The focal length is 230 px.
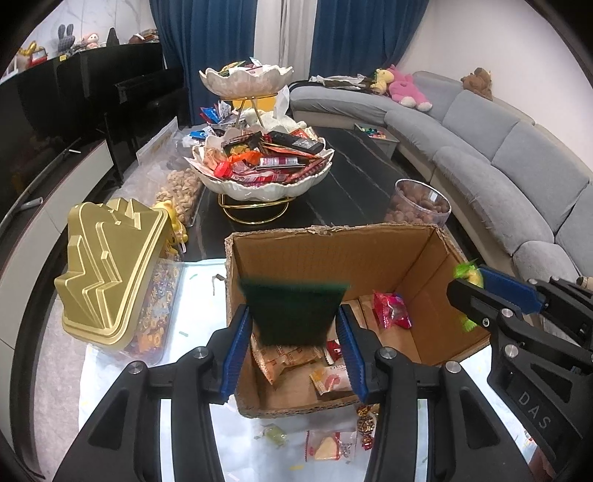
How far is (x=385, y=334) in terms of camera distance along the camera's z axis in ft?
0.93

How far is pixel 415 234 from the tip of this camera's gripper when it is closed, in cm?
17.7

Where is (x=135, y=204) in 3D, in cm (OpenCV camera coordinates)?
(-20.8, -6.3, 24.3)

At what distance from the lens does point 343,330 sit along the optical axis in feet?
0.33

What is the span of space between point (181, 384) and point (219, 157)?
15.62 inches

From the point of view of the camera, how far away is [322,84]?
155.2 cm

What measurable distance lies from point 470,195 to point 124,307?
1.18 metres

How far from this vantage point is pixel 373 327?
28.6cm

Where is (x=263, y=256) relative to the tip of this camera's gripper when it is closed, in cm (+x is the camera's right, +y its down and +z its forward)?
(-2.9, -3.1, 8.6)

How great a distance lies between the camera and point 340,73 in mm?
1835

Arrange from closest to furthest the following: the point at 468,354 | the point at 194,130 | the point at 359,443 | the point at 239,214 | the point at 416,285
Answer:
the point at 468,354 → the point at 359,443 → the point at 416,285 → the point at 239,214 → the point at 194,130

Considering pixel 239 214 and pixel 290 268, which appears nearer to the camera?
pixel 290 268

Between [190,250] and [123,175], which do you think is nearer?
[190,250]

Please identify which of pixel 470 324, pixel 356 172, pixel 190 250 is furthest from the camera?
pixel 356 172

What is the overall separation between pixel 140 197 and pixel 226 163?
0.585 ft

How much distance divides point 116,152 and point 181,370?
181.1 cm

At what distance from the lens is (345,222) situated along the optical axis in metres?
0.45

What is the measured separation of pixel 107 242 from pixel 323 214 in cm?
38.7

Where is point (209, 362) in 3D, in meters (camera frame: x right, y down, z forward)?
(-0.031, 0.040, 0.072)

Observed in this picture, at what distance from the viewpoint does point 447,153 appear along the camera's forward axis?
90.1cm

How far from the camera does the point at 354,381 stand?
0.245ft

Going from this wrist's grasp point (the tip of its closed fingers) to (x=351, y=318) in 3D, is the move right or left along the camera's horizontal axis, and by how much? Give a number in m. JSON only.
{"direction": "right", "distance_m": 0.028}

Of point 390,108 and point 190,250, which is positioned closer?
point 190,250

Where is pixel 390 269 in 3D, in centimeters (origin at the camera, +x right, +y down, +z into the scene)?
(12.4, 2.3, 27.4)

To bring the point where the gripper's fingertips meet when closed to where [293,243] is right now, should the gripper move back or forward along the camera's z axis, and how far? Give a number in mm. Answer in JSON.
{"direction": "forward", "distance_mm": 80}

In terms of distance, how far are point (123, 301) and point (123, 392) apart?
0.601 ft

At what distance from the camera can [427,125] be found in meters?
1.17
